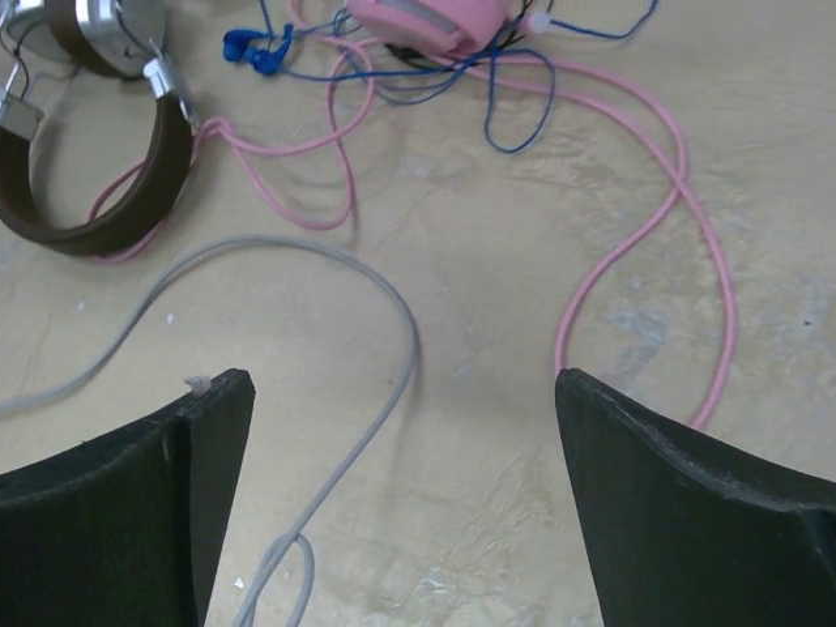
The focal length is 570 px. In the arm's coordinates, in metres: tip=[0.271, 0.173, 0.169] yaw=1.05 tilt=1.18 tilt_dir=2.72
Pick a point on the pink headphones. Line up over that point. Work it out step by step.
Pink headphones: at (438, 26)
Going straight down, the gripper lands at: (481, 432)
Gap right in the image ~ -0.006 m
Gap up in the image ~ 0.199 m
Image right, in the arm's axes = (cos(yaw), sin(yaw)) = (cos(1.05), sin(1.05)) = (0.498, 0.867)
Image up, in the arm's axes = (-sin(yaw), cos(yaw)) = (-0.867, 0.498)
Move = gap right * image right + gap up * image up = -0.006 * (0.498, 0.867) + 0.199 * (-0.867, 0.498) = (-0.176, 0.094) m
Target = tip + move = (0.271, 0.173) + (-0.176, 0.094) = (0.095, 0.267) m
Distance to move = sqrt((-0.176)**2 + 0.094**2) = 0.200 m
Already lined up (within 0.02 m)? 0.200 >= 0.02, so no
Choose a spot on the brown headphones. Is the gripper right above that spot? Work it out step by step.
Brown headphones: at (77, 32)
Going straight down, the gripper lands at: (481, 432)
Gap right in the image ~ -0.238 m
Gap up in the image ~ 0.251 m
Image right, in the arm's axes = (cos(yaw), sin(yaw)) = (cos(1.05), sin(1.05)) = (0.498, 0.867)
Image up, in the arm's axes = (-sin(yaw), cos(yaw)) = (-0.867, 0.498)
Move = gap right * image right + gap up * image up = -0.238 * (0.498, 0.867) + 0.251 * (-0.867, 0.498) = (-0.336, -0.081) m
Target = tip + move = (0.271, 0.173) + (-0.336, -0.081) = (-0.065, 0.092) m
Distance to move = sqrt((-0.336)**2 + (-0.081)**2) = 0.346 m
Lined up (within 0.02 m)? 0.346 >= 0.02, so no
